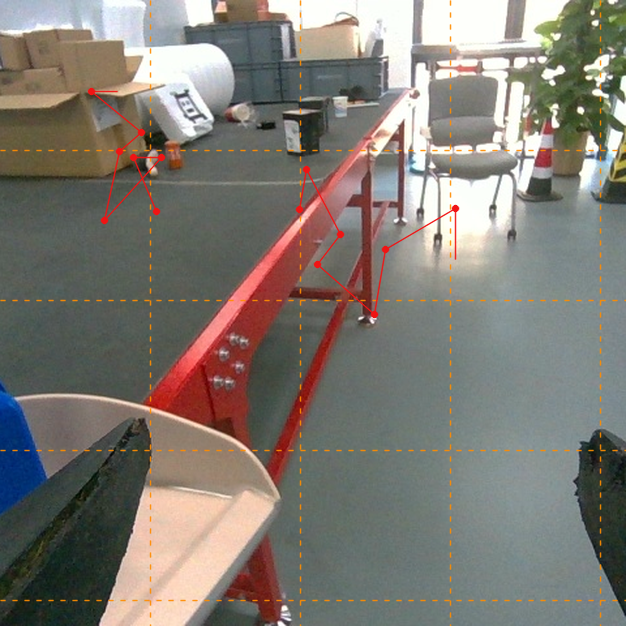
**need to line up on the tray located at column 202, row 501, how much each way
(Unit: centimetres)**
left 6.8, down 14.5

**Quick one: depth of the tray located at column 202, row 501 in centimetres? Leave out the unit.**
27.0

